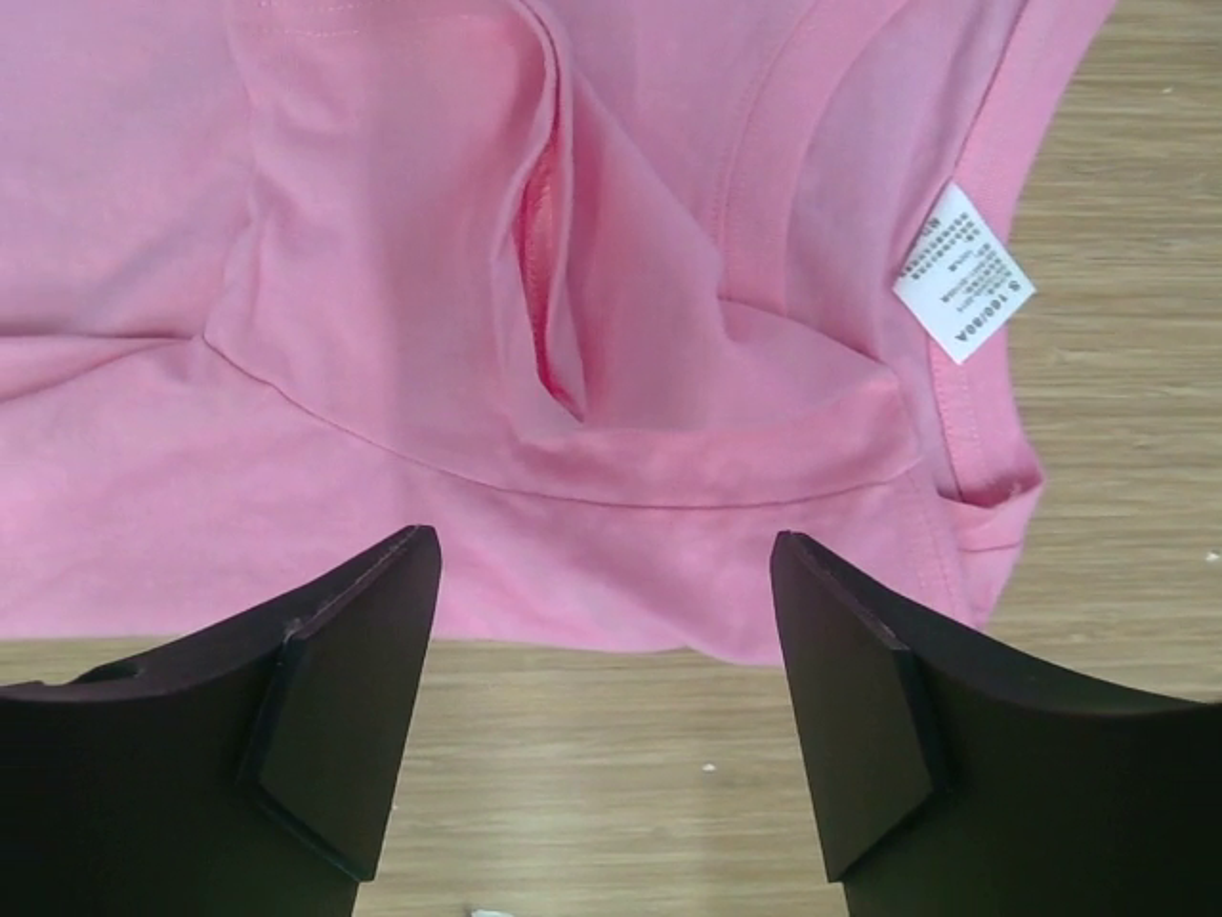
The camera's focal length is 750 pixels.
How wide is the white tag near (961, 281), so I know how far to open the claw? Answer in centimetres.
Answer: approximately 3.0cm
